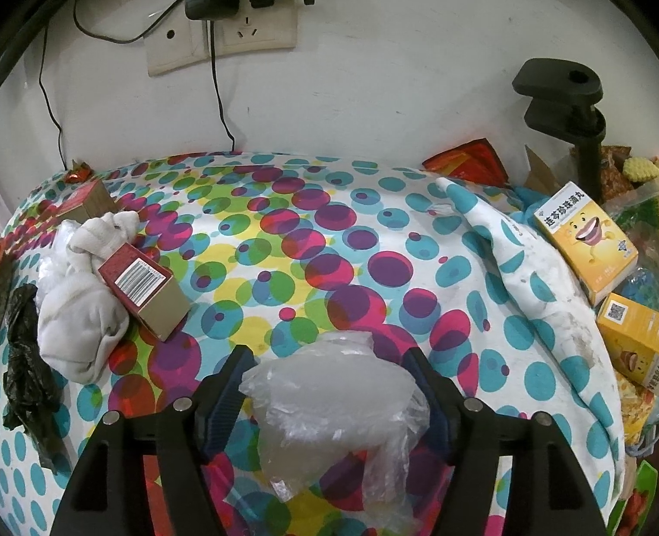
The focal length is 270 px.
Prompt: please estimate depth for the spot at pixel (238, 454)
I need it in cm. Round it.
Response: 9cm

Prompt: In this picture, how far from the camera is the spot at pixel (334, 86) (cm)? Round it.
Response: 21cm

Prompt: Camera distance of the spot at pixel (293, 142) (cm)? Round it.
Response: 25cm

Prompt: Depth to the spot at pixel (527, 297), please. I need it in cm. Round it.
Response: 12cm

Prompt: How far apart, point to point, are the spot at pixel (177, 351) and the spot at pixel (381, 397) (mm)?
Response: 107mm

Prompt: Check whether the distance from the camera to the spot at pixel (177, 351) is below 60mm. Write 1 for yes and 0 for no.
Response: 0

